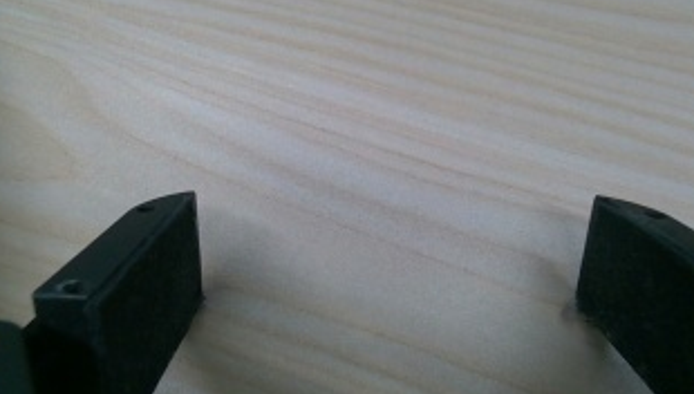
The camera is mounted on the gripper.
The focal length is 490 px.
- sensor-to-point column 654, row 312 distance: 70 mm
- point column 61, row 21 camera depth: 139 mm
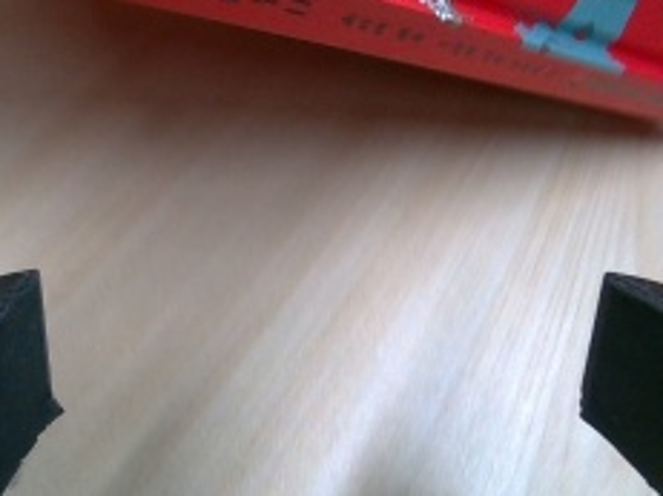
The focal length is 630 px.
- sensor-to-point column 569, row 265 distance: 169 mm
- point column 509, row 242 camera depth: 169 mm
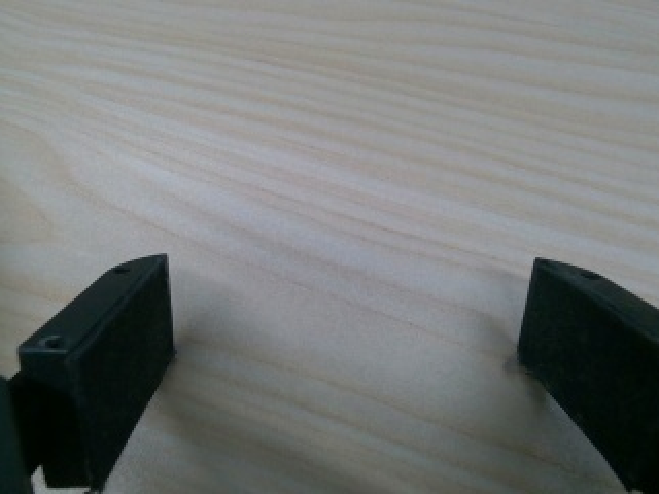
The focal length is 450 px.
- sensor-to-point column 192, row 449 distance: 89 mm
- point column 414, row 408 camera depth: 95 mm
